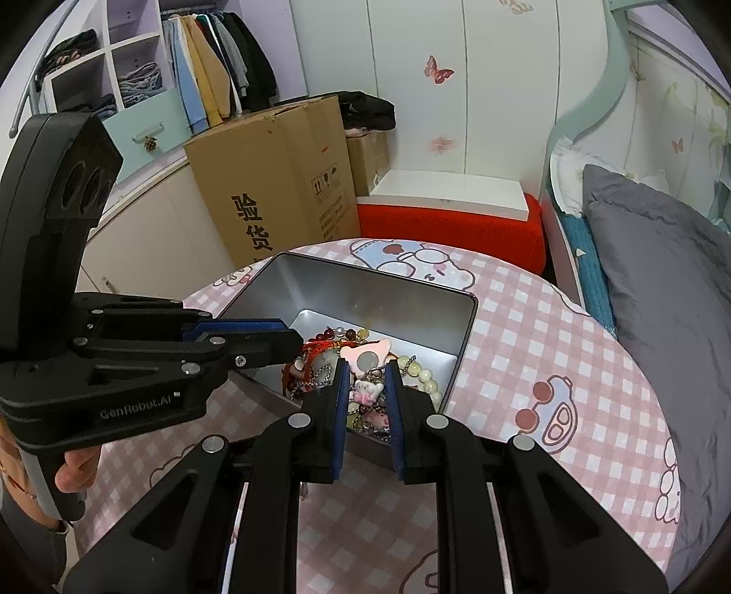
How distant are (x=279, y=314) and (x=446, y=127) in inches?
46.97

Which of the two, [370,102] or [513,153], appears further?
[513,153]

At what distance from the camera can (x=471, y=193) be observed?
1.009 m

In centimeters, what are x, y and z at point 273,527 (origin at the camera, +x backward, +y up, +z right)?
(-4.1, -4.7, -1.9)

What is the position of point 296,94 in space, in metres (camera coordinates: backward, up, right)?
(-1.055, 0.958, -0.321)

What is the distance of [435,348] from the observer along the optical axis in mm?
199

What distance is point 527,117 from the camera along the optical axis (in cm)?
85.3

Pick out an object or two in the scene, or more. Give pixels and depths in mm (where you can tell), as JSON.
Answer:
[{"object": "pink bear charm", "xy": [366, 354], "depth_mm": 129}, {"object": "cardboard box", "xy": [274, 183], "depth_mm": 706}, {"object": "hanging clothes", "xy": [219, 60]}]

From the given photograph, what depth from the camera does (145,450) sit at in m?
0.159

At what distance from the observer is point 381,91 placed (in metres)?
1.006

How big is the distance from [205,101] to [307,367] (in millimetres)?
1091

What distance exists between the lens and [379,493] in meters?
0.138

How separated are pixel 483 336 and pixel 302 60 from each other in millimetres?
1421

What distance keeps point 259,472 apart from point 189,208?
103.2 centimetres

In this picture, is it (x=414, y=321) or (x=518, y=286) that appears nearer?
(x=414, y=321)

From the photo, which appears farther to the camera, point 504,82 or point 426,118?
point 426,118

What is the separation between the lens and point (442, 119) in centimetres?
101.9

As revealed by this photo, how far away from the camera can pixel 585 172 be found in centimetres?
74.4
